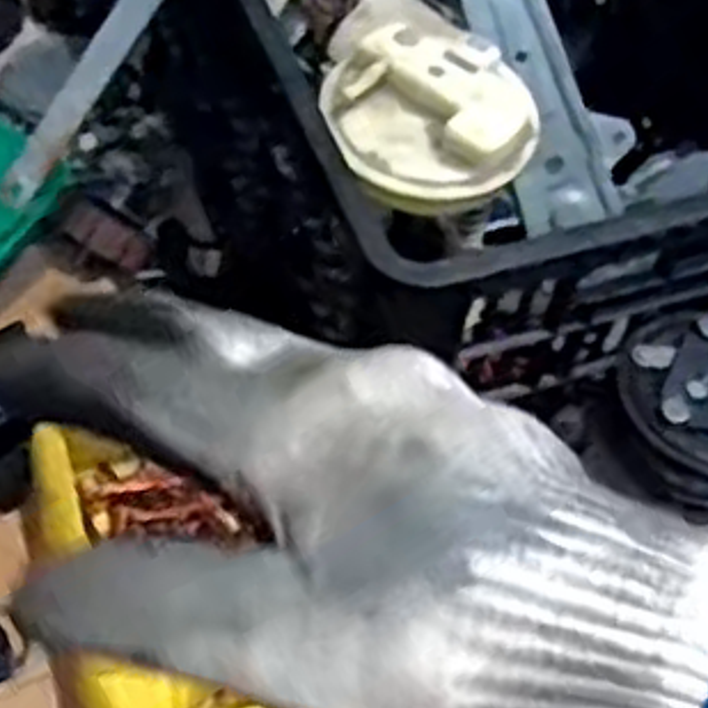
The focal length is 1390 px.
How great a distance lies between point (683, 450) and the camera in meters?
0.729

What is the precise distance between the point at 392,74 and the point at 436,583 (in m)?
0.555

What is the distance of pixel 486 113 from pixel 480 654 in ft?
1.729

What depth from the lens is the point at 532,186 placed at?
0.902 m

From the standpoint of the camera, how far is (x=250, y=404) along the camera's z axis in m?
0.276

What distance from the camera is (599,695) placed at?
252 millimetres

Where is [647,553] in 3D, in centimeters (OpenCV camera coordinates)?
(5.6, 3.8, 26.2)

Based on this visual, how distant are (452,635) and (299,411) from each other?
2.10 inches

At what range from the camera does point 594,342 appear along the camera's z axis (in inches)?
31.96

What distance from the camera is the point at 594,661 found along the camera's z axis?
25.2 centimetres

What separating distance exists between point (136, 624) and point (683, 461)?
0.517 metres

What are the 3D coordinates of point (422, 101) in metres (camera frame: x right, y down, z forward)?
(0.038, -0.137, 0.769)

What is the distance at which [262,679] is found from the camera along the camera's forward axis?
25.9 cm

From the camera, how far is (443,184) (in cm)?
76.2

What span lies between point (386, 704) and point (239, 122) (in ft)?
2.271

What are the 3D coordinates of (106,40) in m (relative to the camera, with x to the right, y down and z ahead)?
(-0.146, -0.184, 0.832)

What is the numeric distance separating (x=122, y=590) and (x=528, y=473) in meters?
0.082

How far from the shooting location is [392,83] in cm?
77.7
